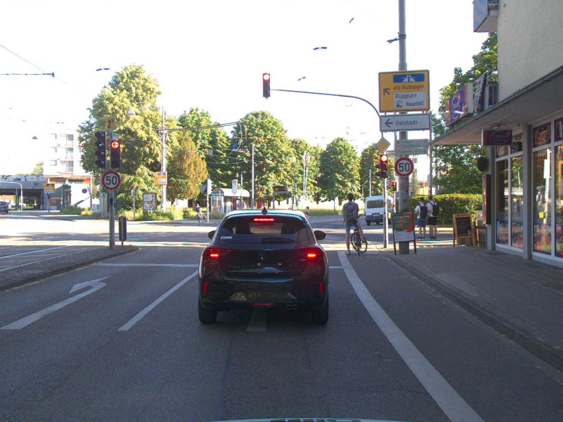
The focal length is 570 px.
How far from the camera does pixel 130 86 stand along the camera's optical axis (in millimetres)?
58159

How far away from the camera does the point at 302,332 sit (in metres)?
6.88

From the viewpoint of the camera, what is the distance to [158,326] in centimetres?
710

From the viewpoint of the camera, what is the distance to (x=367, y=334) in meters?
6.87

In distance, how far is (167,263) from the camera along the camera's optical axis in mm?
14380

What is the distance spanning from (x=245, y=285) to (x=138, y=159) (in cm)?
5476

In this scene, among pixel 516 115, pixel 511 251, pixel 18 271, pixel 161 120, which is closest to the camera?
pixel 18 271

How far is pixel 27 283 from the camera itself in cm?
1056

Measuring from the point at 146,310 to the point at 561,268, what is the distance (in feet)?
28.0

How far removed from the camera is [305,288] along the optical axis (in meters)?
6.95

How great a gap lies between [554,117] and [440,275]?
4307mm

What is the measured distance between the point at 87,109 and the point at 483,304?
54.7 m

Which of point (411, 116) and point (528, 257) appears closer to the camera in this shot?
point (528, 257)

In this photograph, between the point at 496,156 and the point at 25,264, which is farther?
the point at 496,156

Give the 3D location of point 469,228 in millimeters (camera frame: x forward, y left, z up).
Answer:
(19098, -6329, -557)

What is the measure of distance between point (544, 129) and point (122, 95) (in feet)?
163

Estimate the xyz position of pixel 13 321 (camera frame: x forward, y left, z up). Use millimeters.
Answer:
(7335, 3441, -1353)

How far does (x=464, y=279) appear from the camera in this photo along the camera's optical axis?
10.6 m

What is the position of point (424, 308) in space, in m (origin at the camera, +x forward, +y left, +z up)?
(8.52, -2.15, -1.39)

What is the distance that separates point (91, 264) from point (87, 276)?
199cm

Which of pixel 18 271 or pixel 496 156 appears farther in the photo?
pixel 496 156

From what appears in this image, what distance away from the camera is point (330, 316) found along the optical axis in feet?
24.8

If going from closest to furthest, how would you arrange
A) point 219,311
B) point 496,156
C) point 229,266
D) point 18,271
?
1. point 229,266
2. point 219,311
3. point 18,271
4. point 496,156
